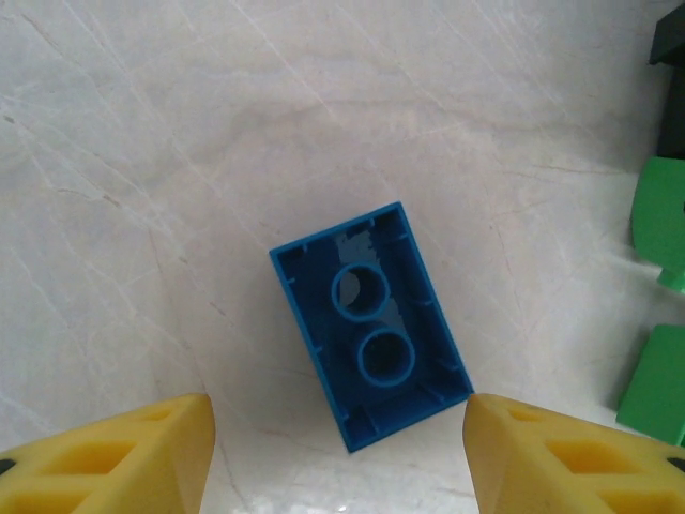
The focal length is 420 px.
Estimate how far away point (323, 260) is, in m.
0.11
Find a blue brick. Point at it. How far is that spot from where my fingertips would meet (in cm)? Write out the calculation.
Where the fingertips would meet: pixel (339, 417), depth ≈ 9.3 cm
Blue brick: pixel (355, 283), depth ≈ 11.2 cm
Ahead = object depth - fingertip depth = 11.2 - 9.3 = 1.9 cm
Right of the fingertips ≈ 0.4 cm
Down from the fingertips ≈ -2.9 cm
Straight-line distance = sqrt(ahead^2 + right^2 + down^2) = sqrt(1.9^2 + 0.4^2 + (-2.9)^2) = 3.5 cm
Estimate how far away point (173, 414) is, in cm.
7.8
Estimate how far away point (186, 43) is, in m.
0.11
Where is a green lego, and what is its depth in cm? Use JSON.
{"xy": [659, 193], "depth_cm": 11.9}
